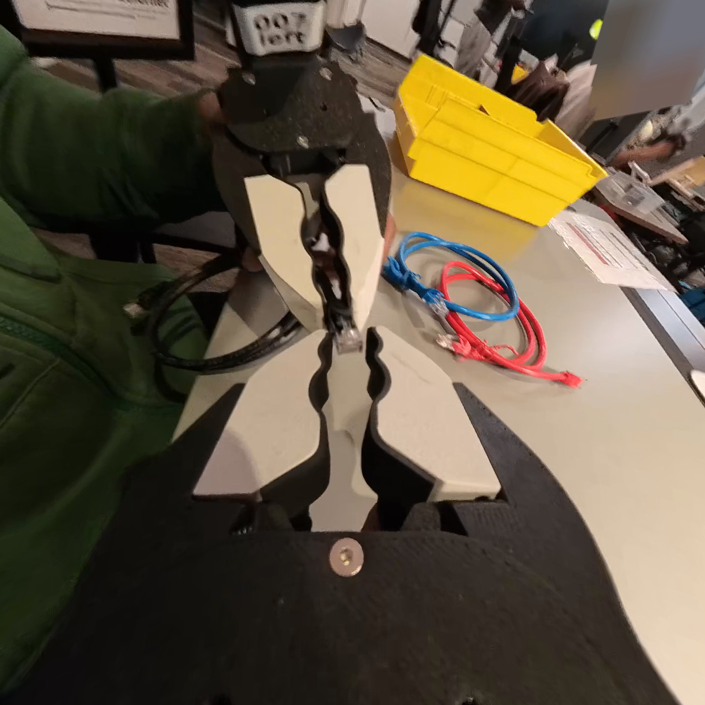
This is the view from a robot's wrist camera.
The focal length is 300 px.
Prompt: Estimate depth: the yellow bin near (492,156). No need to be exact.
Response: 41 centimeters

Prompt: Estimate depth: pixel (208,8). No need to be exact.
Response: 319 centimeters

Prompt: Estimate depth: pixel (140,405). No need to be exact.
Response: 26 centimeters

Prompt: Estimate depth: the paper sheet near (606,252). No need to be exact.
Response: 57 centimeters

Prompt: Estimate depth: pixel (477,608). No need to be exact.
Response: 4 centimeters

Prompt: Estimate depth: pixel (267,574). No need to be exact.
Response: 5 centimeters

